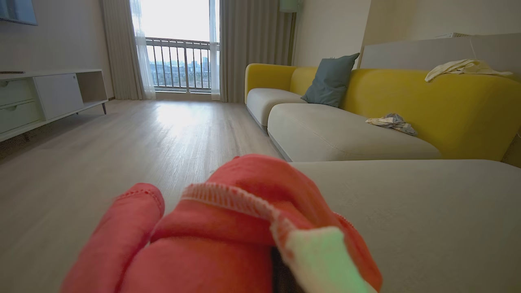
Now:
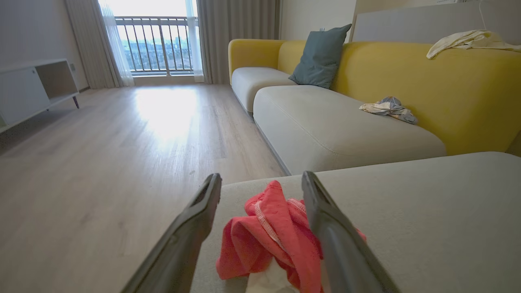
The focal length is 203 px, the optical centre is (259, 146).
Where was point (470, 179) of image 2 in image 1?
[459, 171]
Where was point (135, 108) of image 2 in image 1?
[157, 117]
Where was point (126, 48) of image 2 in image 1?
[152, 65]
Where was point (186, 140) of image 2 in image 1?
[205, 146]
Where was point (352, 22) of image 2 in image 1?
[360, 51]
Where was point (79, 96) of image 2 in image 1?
[107, 104]
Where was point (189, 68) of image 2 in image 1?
[208, 87]
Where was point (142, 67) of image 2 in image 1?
[165, 84]
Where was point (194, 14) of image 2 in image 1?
[217, 40]
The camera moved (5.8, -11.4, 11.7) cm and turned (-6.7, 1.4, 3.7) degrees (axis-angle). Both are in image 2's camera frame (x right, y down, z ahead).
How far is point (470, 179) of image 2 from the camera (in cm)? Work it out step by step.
Same point in image 1: (459, 171)
Lens distortion: too large to triangulate
Depth ~ 48.9 cm
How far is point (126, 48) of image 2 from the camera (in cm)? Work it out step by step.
Same point in image 1: (152, 65)
Lens distortion: small
With the camera's turn undone = (152, 65) rotated by (6.7, -1.4, -3.7) degrees = (133, 43)
Parallax in x = 133 - 126 = 7 px, too small to triangulate
Depth ~ 306.7 cm
